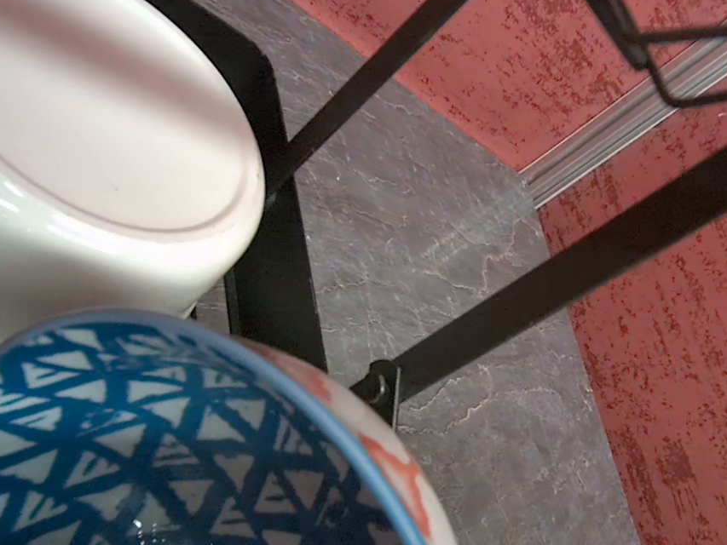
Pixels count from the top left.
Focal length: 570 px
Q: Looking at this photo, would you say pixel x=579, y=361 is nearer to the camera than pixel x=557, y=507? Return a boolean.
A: false
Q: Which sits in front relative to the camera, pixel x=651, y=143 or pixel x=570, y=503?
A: pixel x=570, y=503
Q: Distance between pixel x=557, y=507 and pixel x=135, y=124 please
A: 344 mm
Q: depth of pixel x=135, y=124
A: 179 mm
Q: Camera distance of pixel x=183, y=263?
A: 171 mm
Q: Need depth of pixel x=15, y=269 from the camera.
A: 153 mm
